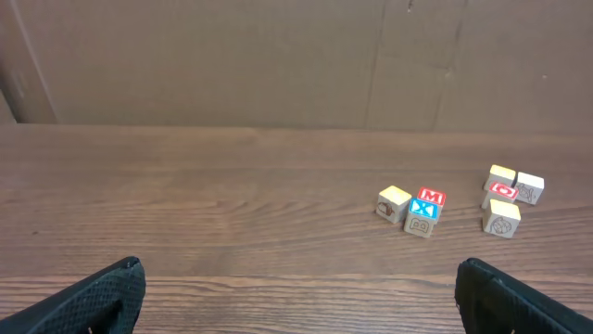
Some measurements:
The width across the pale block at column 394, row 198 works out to 3.5 cm.
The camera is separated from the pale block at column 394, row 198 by 36.3 cm.
